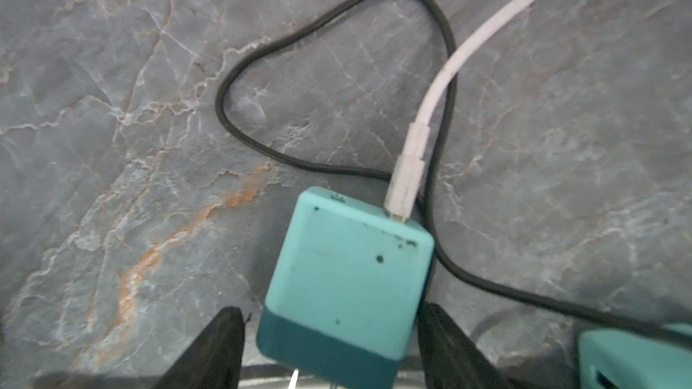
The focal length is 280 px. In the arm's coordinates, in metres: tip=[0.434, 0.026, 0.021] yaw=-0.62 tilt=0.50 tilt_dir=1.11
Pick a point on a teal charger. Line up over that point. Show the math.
Teal charger: at (346, 287)
Spot straight below the gripper: (326, 317)
Gap right in the picture ≈ 0.007 m
Gap up in the picture ≈ 0.017 m
Picture right, in the arm's axes = (cos(yaw), sin(yaw)) = (cos(-0.62), sin(-0.62)) = (0.814, -0.581)
Picture up, in the arm's axes = (-sin(yaw), cos(yaw)) = (0.581, 0.814)
Move = gap right × picture right + gap up × picture up = 0.007 × (0.814, -0.581) + 0.017 × (0.581, 0.814) = (0.016, 0.010) m
New position = tip + move = (0.434, 0.026) + (0.016, 0.010) = (0.450, 0.036) m
Length of the move = √(0.016² + 0.010²) = 0.019 m
Lined up already (within 0.02 m)? 0.019 < 0.02, so yes
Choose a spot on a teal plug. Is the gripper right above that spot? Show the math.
Teal plug: at (639, 374)
Spot straight below the gripper: (326, 317)
Gap right in the picture ≈ 0.086 m
Gap up in the picture ≈ -0.005 m
Picture right, in the arm's axes = (cos(yaw), sin(yaw)) = (cos(-0.62), sin(-0.62)) = (0.814, -0.581)
Picture up, in the arm's axes = (-sin(yaw), cos(yaw)) = (0.581, 0.814)
Move = gap right × picture right + gap up × picture up = 0.086 × (0.814, -0.581) + (-0.005) × (0.581, 0.814) = (0.067, -0.054) m
New position = tip + move = (0.434, 0.026) + (0.067, -0.054) = (0.501, -0.028) m
Length of the move = √(0.067² + (-0.054)²) = 0.086 m
Lined up (within 0.02 m)? 0.086 ≥ 0.02, so no
